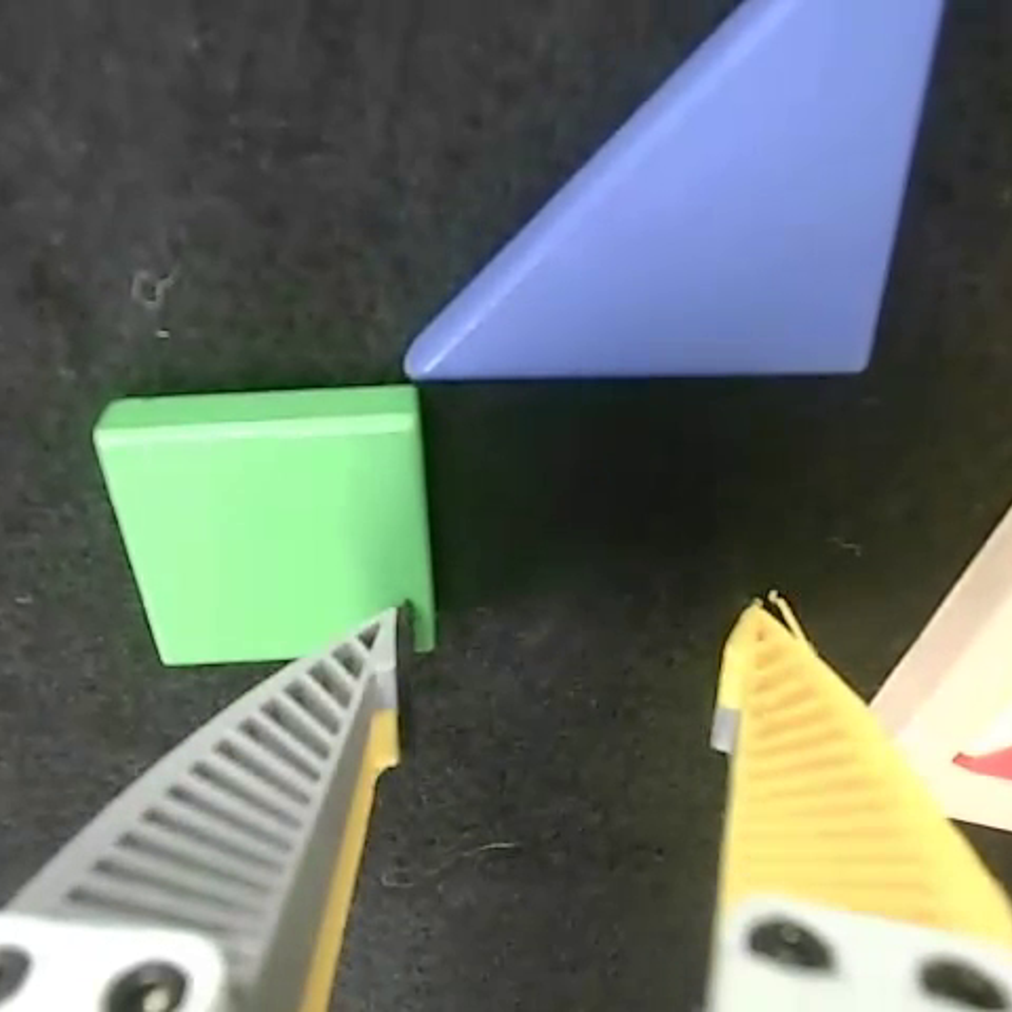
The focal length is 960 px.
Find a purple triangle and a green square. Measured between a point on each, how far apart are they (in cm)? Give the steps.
Purple triangle: pixel (711, 213), depth ≈ 9.1 cm
Green square: pixel (266, 519), depth ≈ 11.0 cm
Difference across the image ≈ 5.5 cm
Depth difference = 11.0 − 9.1 = 1.9 cm
Distance = √(difference across the image² + depth difference²) = √(5.5² + 1.9²) = 5.8 cm
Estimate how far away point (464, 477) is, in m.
0.116
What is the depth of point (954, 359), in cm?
10.6
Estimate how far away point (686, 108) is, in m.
0.086
